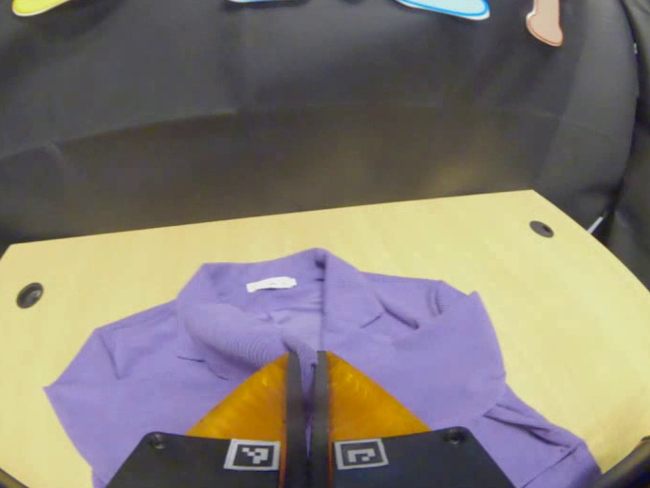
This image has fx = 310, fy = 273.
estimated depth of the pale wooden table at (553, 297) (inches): 12.9
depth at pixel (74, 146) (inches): 12.9
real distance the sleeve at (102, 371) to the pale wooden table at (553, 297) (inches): 21.4
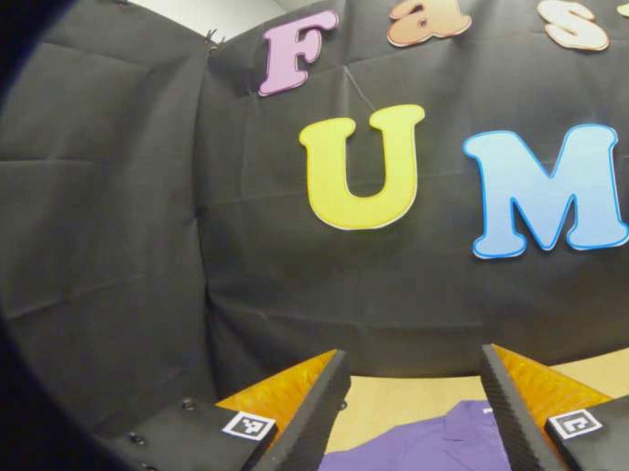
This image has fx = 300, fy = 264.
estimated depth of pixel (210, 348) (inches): 43.3
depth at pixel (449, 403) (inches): 21.7
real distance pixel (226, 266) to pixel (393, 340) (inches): 26.0
